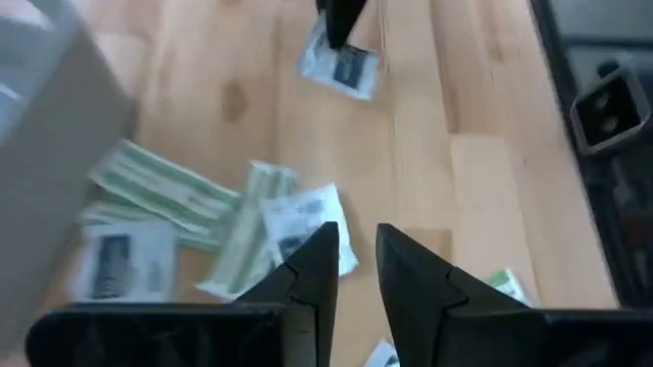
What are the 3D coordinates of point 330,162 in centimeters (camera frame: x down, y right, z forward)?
(-1.6, 0.1, 22.6)

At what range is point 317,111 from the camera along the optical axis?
0.786 feet

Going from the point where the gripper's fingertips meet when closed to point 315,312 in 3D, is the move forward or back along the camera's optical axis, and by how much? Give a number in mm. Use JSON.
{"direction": "back", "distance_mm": 53}

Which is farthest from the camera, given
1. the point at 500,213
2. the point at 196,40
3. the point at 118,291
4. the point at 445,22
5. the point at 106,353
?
the point at 445,22

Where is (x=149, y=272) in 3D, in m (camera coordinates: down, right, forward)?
(0.050, -0.104, 0.190)

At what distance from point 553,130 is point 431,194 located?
0.376 feet

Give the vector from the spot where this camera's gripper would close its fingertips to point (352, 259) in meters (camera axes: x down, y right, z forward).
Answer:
(0.025, 0.004, 0.091)

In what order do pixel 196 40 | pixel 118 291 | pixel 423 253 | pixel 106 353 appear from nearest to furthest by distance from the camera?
pixel 106 353 → pixel 423 253 → pixel 118 291 → pixel 196 40

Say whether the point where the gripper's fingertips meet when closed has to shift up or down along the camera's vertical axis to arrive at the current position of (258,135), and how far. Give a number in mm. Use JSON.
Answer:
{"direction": "up", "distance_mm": 54}

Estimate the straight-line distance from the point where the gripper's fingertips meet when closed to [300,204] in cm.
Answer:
10.7

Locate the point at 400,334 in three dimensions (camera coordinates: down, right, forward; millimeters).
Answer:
(37, 18, 82)

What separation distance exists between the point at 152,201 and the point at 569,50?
34.4 cm

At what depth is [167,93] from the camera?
236 millimetres

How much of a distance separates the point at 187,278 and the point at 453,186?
18.0 centimetres

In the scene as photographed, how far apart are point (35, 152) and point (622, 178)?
354mm

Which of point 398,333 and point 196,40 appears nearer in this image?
point 398,333

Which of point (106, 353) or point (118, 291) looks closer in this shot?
point (106, 353)

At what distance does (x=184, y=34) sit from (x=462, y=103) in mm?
222

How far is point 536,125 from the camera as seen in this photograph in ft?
0.818

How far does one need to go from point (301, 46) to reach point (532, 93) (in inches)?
7.33

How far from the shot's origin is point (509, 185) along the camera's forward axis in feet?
0.755

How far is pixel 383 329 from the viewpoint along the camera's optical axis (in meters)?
0.191

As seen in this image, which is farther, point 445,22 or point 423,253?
point 445,22

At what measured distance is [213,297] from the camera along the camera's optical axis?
0.623 ft

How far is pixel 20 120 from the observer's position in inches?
6.08

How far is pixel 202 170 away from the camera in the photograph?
21.7cm

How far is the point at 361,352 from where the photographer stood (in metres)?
0.186
